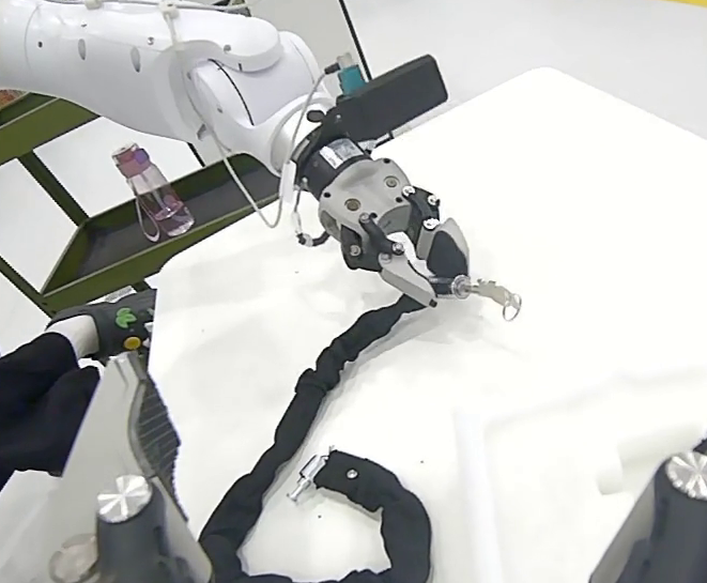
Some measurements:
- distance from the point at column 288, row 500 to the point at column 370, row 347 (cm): 14.1
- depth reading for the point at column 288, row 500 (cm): 37.4
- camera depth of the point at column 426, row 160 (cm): 63.2
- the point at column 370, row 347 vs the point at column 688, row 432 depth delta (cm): 20.3
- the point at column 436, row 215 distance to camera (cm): 41.1
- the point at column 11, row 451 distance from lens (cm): 59.1
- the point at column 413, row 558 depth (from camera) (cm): 28.6
